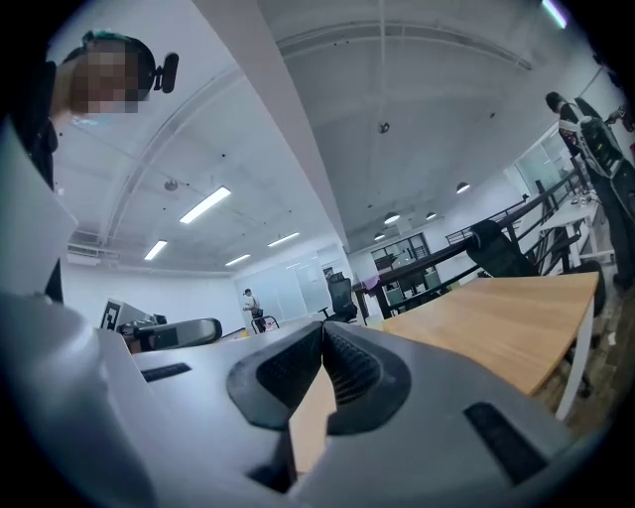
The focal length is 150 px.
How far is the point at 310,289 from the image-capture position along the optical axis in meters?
5.837

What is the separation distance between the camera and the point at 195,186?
254.8cm

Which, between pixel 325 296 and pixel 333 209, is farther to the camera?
pixel 325 296

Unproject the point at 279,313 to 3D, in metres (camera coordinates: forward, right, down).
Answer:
(5.939, -1.757, 2.693)

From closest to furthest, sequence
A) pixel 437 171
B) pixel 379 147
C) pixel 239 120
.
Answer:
pixel 239 120
pixel 379 147
pixel 437 171

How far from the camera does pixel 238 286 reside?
6662 mm

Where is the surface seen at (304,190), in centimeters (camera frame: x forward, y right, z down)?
(417.2, -48.7, -173.3)

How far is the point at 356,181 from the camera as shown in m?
4.035

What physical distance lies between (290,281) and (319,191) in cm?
488.9

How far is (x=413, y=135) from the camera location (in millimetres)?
2752

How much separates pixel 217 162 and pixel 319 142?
2045mm

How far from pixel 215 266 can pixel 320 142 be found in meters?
6.170

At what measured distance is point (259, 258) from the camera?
665.4cm

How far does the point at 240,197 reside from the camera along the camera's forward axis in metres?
3.538

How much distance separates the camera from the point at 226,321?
18.349 ft

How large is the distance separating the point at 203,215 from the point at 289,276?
3.873 metres

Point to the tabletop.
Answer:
(495, 323)
